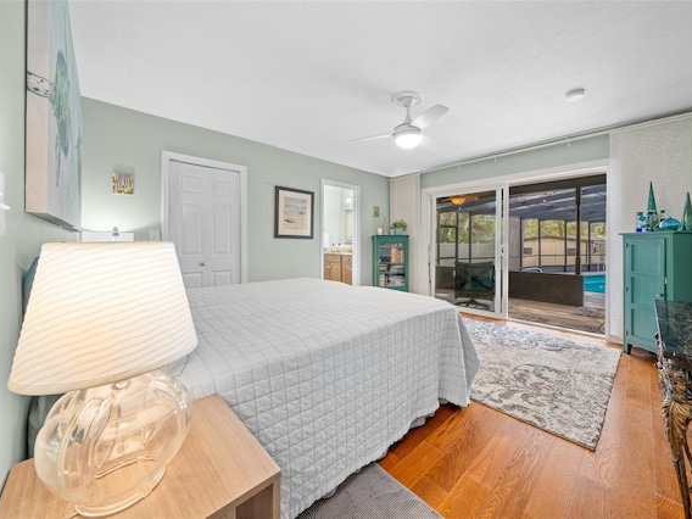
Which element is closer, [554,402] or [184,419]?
[184,419]

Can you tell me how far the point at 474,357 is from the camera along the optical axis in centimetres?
202

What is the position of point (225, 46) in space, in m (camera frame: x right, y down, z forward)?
(-0.81, -1.44, 2.03)

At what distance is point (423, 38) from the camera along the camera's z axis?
1866mm

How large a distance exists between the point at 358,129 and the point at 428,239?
2.53 metres

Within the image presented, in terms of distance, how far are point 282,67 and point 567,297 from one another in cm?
584

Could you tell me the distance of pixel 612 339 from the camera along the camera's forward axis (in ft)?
10.7

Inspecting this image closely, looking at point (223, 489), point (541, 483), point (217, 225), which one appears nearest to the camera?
point (223, 489)

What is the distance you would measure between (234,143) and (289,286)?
208cm

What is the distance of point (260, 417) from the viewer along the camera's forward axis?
1101 millimetres

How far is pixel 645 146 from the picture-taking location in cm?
295

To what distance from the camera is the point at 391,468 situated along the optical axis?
1.53 m

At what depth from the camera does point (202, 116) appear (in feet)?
10.2

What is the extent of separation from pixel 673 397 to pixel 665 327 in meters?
0.35

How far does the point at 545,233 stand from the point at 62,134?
9.23 m

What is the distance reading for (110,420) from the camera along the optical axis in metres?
0.64

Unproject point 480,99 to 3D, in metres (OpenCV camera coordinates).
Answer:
(1.21, -1.44, 2.59)

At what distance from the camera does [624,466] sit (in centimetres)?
148

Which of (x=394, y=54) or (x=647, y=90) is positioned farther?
(x=647, y=90)

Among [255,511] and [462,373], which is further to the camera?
[462,373]

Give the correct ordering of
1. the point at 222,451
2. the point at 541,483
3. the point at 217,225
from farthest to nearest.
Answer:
the point at 217,225, the point at 541,483, the point at 222,451

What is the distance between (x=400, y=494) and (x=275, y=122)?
131 inches

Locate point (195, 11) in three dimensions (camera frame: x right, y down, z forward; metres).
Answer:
(-0.87, -1.43, 1.74)
